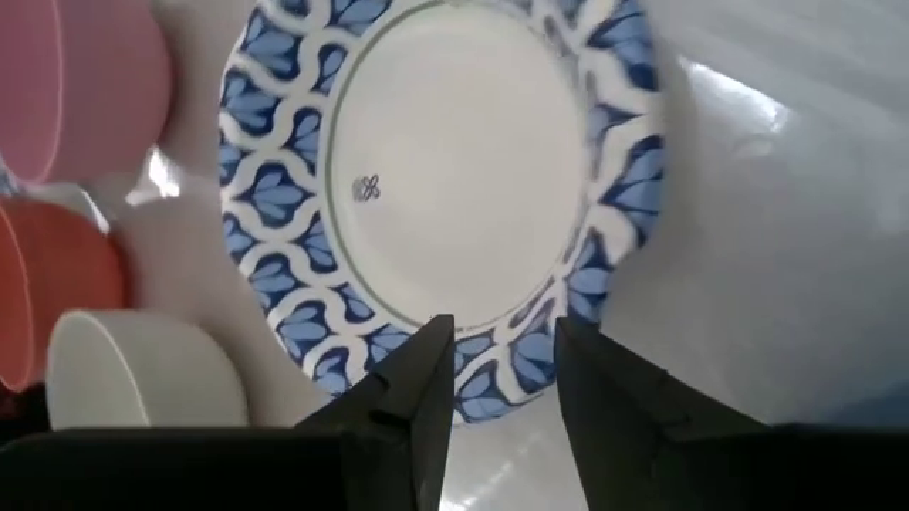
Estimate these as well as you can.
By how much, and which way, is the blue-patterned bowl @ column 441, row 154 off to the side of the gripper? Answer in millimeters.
19 left
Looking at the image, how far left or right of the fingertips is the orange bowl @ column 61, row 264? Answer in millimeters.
301 left
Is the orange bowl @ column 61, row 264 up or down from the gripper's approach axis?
down
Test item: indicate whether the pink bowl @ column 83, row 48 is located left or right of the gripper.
left
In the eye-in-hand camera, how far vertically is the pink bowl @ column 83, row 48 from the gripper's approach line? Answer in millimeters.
74 up
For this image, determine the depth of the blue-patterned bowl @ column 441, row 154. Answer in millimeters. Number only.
196
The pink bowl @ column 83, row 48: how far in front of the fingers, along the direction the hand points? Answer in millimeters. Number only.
154
